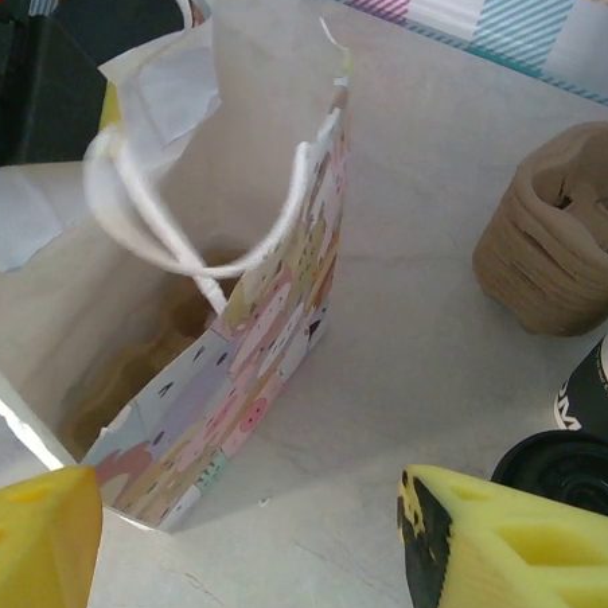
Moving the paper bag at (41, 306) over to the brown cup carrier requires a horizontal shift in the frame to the right.
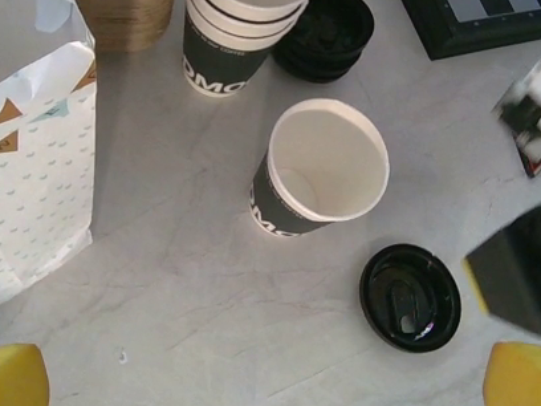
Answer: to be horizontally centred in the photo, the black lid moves left.
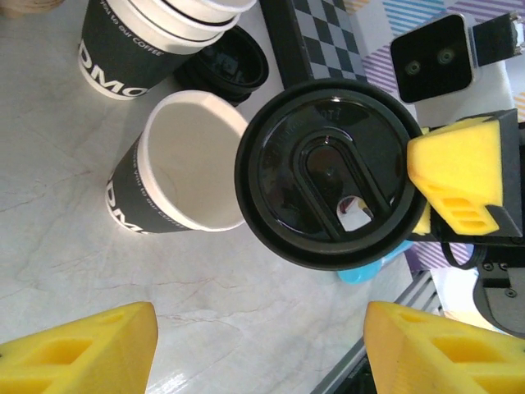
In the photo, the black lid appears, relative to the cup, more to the right.
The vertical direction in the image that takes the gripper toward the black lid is up.
